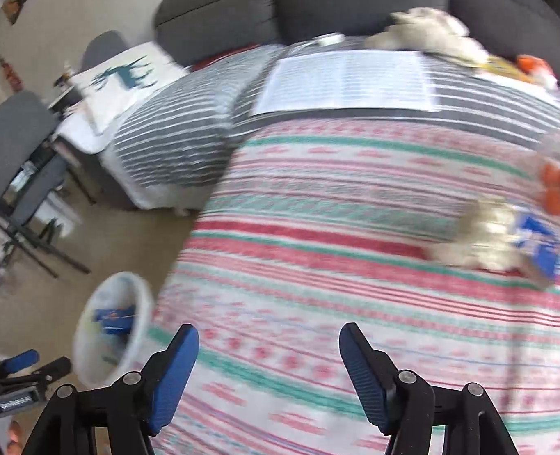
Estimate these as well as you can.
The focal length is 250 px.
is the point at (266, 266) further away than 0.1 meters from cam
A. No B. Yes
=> B
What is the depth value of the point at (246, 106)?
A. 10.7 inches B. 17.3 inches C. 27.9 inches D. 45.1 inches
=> B
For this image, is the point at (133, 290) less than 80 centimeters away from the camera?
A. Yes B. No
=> A
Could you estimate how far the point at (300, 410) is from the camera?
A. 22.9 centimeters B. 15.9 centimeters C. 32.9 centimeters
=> B
